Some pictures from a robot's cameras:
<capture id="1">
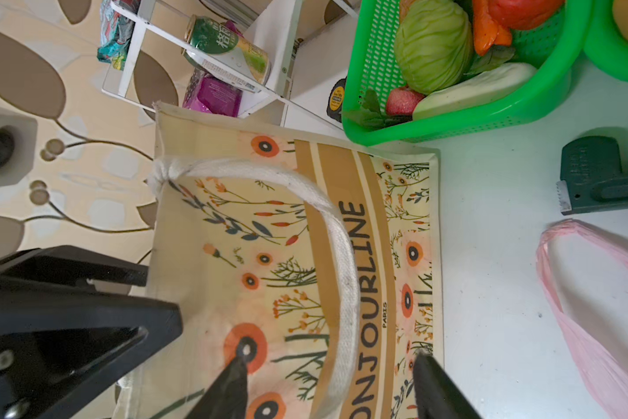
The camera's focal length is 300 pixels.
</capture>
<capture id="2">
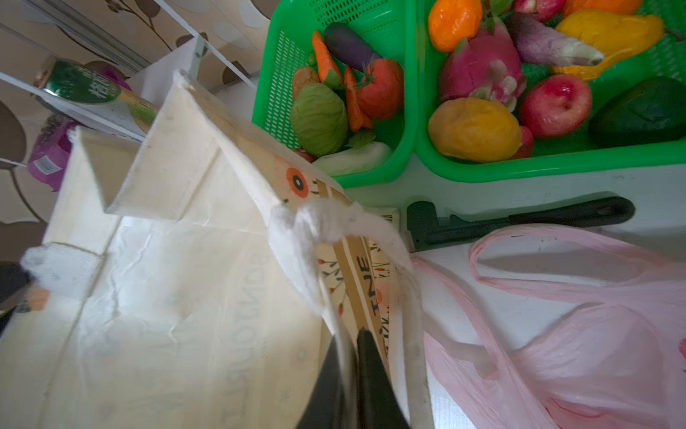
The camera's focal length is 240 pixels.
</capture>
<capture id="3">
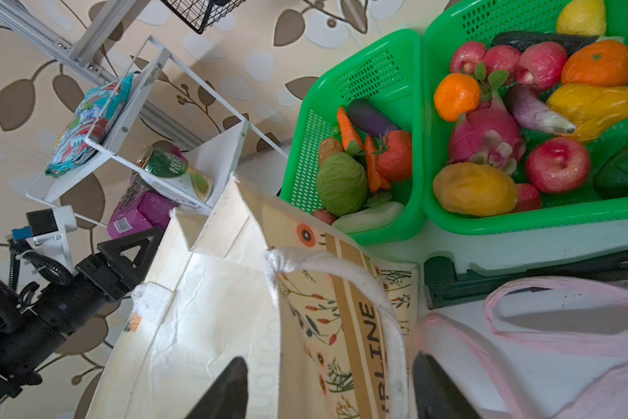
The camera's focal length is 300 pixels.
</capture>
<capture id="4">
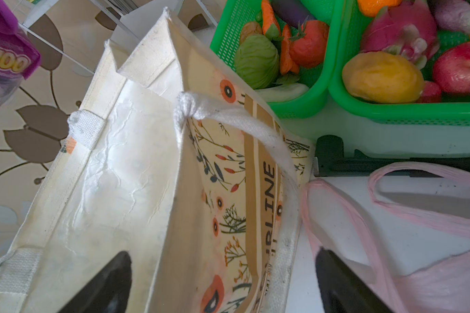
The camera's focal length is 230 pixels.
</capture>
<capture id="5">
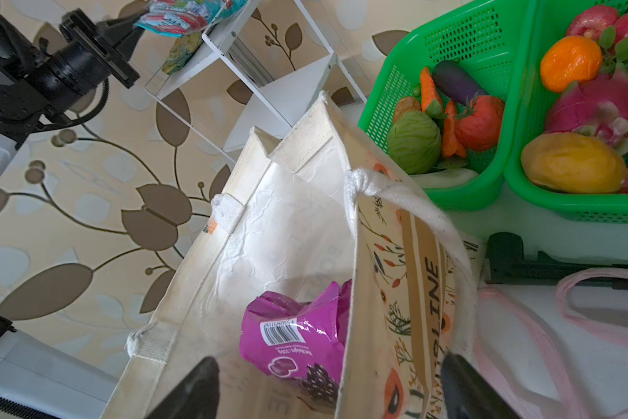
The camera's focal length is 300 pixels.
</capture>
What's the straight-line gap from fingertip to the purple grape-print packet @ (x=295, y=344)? 0.174 metres
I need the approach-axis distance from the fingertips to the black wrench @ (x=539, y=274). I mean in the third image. 0.197 metres
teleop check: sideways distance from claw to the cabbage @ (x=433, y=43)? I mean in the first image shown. Right: 0.114 metres
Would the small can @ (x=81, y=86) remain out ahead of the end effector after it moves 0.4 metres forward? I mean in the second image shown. No
